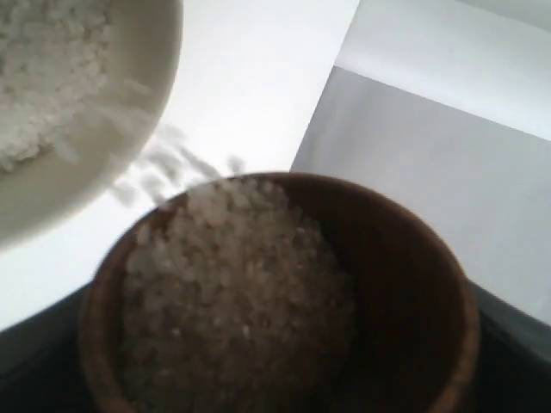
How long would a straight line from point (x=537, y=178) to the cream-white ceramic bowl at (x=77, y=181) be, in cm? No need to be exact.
33
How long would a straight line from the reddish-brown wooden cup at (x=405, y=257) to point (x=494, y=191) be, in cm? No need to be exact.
29
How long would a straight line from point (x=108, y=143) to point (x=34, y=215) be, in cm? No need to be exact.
3
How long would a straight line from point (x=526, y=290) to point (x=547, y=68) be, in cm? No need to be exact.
17
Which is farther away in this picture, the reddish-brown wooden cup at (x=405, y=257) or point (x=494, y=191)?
point (x=494, y=191)
